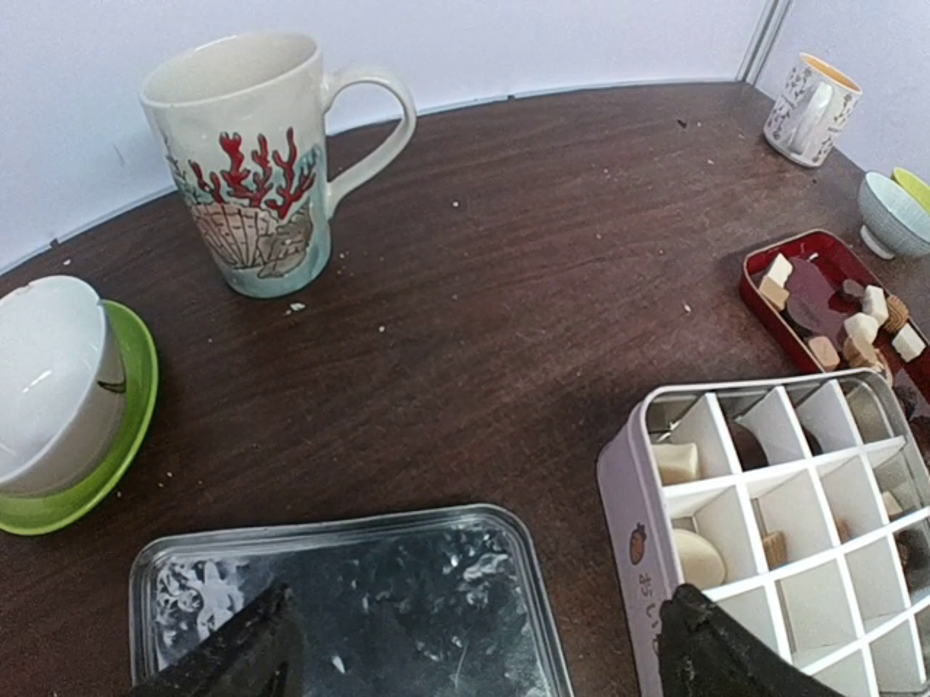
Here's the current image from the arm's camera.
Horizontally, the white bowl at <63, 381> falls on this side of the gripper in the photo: left
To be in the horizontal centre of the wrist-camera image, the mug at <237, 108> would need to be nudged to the right.
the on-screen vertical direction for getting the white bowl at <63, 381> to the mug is up
